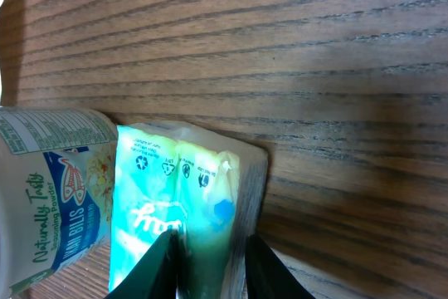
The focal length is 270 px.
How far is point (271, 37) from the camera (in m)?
0.091
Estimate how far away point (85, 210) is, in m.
0.093
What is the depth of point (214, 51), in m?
0.101
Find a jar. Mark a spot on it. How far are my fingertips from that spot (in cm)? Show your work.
Where the fingertips would meet: at (218, 247), depth ≈ 9.5 cm
Jar: at (36, 153), depth ≈ 8.3 cm
Ahead = object depth - fingertip depth = 8.3 - 9.5 = -1.2 cm
Right of the fingertips ≈ -5.7 cm
Down from the fingertips ≈ -3.3 cm
Straight-line distance = sqrt(ahead^2 + right^2 + down^2) = sqrt((-1.2)^2 + (-5.7)^2 + (-3.3)^2) = 6.7 cm
